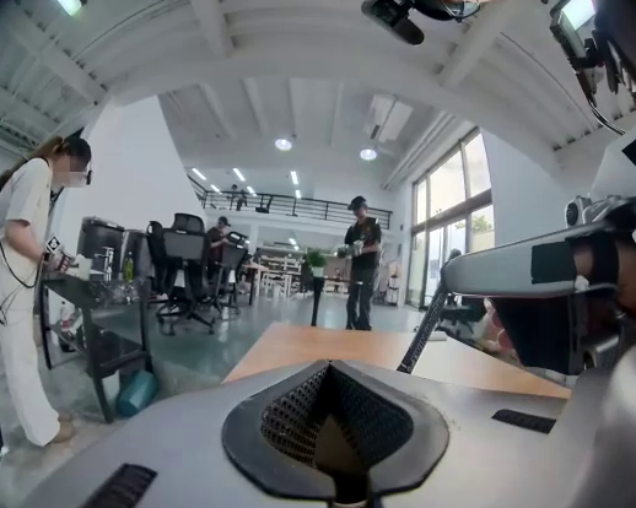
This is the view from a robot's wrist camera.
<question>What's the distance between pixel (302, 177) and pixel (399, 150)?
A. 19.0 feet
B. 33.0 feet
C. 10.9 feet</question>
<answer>C</answer>
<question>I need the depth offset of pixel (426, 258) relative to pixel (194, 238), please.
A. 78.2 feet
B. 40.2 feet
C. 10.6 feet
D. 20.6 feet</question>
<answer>C</answer>
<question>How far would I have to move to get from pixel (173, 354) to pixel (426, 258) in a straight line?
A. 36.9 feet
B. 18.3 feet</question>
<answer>B</answer>
